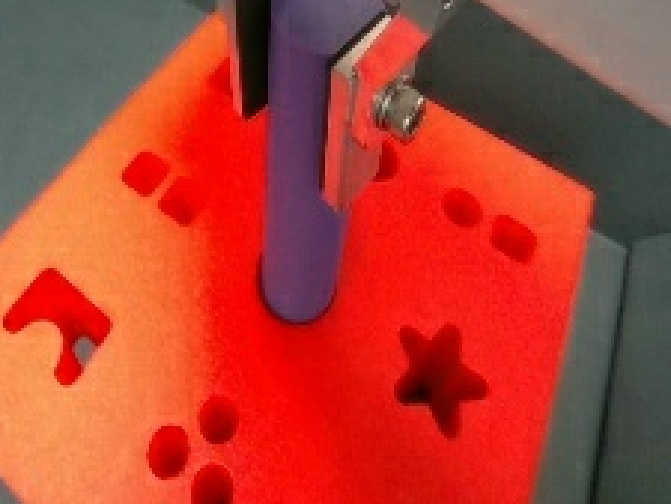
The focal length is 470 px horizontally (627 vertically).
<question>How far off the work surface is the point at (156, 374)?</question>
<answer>4.9 cm.</answer>
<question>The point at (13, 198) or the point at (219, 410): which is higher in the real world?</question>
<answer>The point at (219, 410).</answer>
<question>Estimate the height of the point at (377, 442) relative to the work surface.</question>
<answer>4.9 cm.</answer>
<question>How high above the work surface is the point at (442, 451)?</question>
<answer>4.9 cm.</answer>
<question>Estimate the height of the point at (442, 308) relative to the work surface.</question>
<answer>4.8 cm.</answer>
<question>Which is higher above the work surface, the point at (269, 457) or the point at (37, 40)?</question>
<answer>The point at (269, 457).</answer>
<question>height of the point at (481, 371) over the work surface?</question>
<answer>4.8 cm.</answer>
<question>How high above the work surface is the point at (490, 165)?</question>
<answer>4.8 cm.</answer>
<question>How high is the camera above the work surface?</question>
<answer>22.5 cm.</answer>
